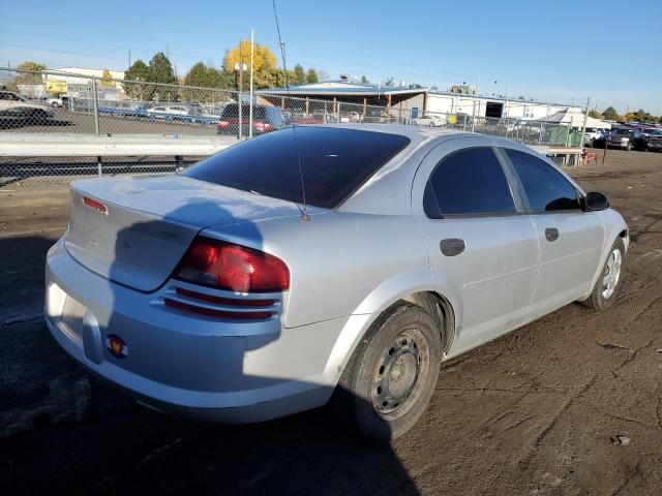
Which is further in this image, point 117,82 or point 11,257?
point 117,82

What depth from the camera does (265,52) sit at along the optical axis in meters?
30.7

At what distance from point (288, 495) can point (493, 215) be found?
207 centimetres

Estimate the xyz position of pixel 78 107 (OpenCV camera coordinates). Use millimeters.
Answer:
(-4622, -2561, 9953)

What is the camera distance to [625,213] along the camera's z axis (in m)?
11.4

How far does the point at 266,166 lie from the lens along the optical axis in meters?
3.29

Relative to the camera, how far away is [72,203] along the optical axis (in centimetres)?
298

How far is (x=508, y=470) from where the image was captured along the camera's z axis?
8.98 feet

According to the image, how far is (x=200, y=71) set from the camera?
68.9 m

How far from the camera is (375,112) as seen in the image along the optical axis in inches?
600

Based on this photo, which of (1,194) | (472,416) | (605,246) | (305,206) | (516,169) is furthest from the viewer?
(1,194)

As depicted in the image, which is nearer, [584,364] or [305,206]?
[305,206]

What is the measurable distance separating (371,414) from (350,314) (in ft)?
1.96

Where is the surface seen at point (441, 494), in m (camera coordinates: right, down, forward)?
(0.52, 1.15, 2.55)

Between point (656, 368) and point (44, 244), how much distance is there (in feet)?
20.3

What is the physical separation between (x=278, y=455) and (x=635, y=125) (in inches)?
2185

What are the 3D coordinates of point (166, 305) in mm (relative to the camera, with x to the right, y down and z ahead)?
(-688, 239, 2271)

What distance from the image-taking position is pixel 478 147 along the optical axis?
3.56 m

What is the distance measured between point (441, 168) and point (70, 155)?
7310 mm

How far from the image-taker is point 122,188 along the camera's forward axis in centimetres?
289

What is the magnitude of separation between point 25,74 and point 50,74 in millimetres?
349

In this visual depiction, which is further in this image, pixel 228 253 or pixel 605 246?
pixel 605 246

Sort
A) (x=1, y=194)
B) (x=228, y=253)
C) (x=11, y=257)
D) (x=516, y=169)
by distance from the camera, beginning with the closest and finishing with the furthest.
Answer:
(x=228, y=253), (x=516, y=169), (x=11, y=257), (x=1, y=194)
